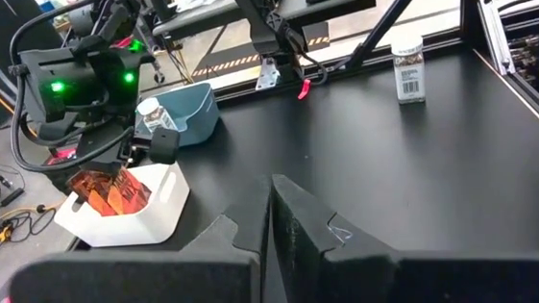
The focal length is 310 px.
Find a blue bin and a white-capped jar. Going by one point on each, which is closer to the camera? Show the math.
Blue bin: pixel (182, 99), depth ≈ 76.1 cm
White-capped jar: pixel (407, 54), depth ≈ 49.2 cm
Compare the depths: 49.2 < 76.1
Closer: white-capped jar
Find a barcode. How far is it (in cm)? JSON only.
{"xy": [412, 86], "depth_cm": 51.9}
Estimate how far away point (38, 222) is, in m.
2.318
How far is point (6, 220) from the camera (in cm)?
250.1
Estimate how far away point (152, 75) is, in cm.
358.1
